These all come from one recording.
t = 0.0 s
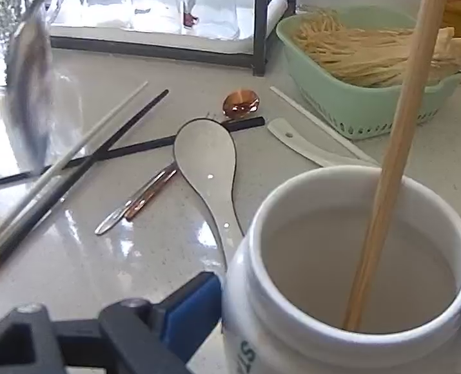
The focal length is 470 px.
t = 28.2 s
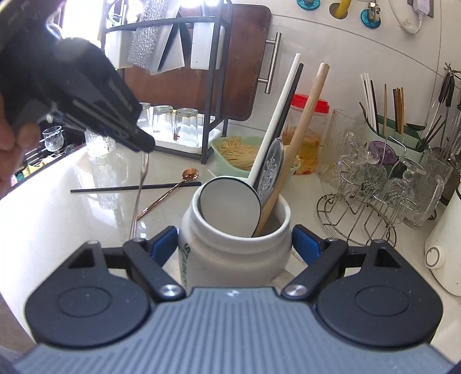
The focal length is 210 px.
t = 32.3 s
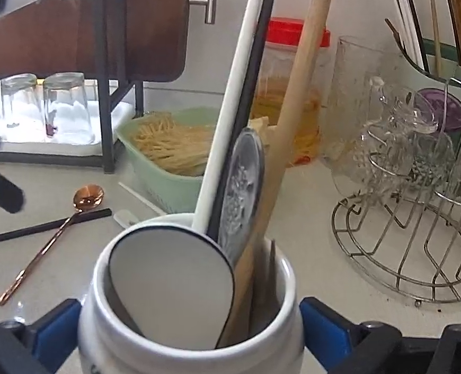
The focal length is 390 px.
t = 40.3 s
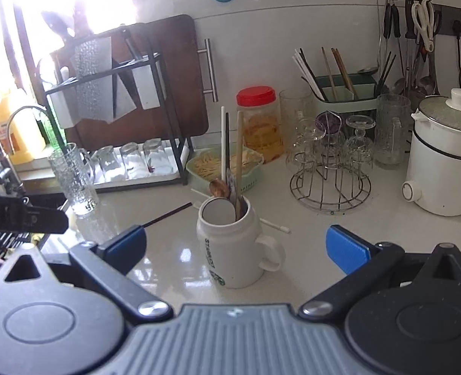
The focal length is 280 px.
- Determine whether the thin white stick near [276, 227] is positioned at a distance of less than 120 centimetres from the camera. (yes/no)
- yes
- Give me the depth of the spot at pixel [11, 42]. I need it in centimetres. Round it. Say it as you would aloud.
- sixty-seven centimetres
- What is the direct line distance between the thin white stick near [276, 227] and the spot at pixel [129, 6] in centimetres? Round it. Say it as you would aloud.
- sixty-one centimetres
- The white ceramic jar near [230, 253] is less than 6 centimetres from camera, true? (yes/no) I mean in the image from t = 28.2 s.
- no
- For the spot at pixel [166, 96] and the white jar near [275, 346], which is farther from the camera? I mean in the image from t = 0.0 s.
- the spot at pixel [166, 96]
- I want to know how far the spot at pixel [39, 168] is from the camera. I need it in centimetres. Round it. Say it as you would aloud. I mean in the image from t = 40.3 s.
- eighty-seven centimetres
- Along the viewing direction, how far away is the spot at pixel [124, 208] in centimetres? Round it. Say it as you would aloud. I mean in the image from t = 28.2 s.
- twenty-nine centimetres
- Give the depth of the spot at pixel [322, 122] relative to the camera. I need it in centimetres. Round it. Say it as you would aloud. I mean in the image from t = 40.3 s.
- fifty-one centimetres
